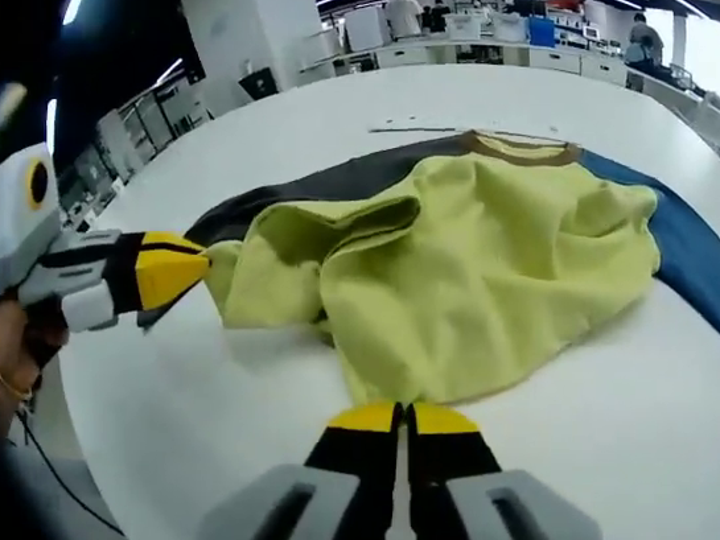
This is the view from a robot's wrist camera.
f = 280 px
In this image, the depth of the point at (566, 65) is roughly 111.6cm.
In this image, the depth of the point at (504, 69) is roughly 55.0cm.
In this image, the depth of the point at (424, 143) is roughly 29.7cm.
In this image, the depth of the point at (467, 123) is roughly 32.1cm.
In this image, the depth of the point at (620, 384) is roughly 9.1cm.
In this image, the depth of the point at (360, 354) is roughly 12.7cm.
